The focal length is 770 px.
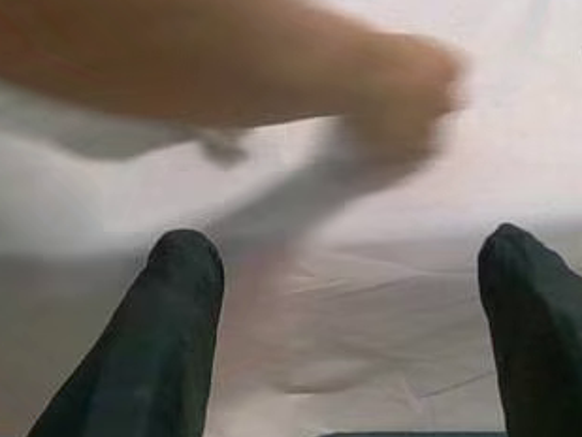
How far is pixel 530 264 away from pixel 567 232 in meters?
0.445

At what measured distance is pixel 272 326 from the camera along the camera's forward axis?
0.566 meters

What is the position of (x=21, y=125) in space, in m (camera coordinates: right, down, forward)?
(-0.205, -0.071, 0.584)

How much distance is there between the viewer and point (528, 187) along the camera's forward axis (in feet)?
1.703

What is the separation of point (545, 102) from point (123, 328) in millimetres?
528

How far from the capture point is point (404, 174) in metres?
0.533

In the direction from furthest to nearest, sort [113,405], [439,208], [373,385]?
[373,385] → [439,208] → [113,405]

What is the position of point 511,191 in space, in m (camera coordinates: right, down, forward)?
(0.148, -0.019, 0.518)

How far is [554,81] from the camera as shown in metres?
0.571

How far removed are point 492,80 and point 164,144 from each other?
0.822 feet

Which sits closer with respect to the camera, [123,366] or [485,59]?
[123,366]

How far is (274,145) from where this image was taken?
1.817 feet

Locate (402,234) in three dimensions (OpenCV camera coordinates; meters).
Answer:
(0.074, 0.010, 0.514)

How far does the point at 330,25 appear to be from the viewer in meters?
0.342

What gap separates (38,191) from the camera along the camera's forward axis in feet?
1.796

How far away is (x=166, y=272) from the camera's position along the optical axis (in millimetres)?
95

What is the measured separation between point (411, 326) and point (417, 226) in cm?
9.2

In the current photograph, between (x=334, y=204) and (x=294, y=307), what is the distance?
0.081 meters

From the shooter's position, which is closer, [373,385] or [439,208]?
[439,208]

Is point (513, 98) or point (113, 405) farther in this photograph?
point (513, 98)

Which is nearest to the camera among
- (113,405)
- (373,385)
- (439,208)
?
(113,405)

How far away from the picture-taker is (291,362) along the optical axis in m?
0.600

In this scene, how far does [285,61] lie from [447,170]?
9.58 inches
